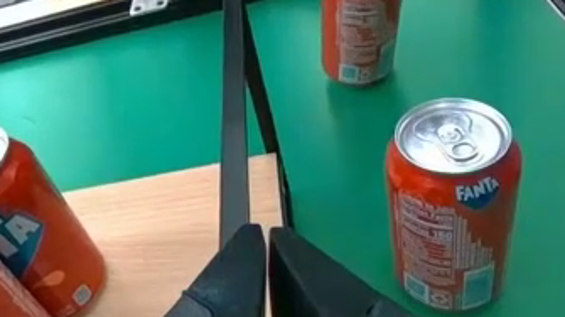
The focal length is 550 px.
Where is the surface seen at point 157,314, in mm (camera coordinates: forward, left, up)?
(325, 76, -94)

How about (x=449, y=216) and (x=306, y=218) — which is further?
(x=306, y=218)

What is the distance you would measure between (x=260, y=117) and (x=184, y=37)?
11.65 inches

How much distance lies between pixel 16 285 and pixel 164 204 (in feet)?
0.484

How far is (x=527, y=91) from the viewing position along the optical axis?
1.551 ft

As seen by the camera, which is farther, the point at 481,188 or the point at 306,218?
the point at 306,218

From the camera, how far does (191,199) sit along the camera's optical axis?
0.390m

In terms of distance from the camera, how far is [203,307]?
69 millimetres

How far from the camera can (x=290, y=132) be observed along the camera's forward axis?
489 millimetres

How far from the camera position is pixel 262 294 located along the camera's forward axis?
0.247ft

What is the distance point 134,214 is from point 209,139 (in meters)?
0.137

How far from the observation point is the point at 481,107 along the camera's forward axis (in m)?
0.290

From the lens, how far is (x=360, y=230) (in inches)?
15.83

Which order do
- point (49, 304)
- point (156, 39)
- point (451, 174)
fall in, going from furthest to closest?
point (156, 39)
point (49, 304)
point (451, 174)

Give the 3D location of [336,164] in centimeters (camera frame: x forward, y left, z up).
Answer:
(45.3, -4.2, -0.5)

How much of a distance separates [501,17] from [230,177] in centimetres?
43.9

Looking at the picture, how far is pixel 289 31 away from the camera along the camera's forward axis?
0.608 meters

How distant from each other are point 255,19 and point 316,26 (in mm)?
79

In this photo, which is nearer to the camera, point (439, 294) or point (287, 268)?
point (287, 268)

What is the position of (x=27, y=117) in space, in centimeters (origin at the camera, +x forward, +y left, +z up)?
(58.9, 28.9, 4.7)

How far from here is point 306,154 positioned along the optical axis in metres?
0.467

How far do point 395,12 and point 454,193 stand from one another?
9.76 inches

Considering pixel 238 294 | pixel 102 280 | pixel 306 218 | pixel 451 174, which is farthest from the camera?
pixel 306 218
